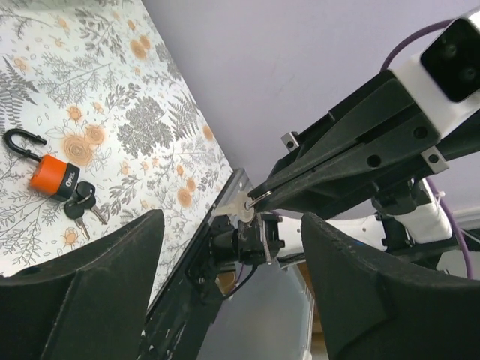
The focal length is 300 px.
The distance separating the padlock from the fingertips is 10.9 in.
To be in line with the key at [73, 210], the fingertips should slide 7.8 in left.
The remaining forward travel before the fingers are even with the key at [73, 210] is 4.8 in.
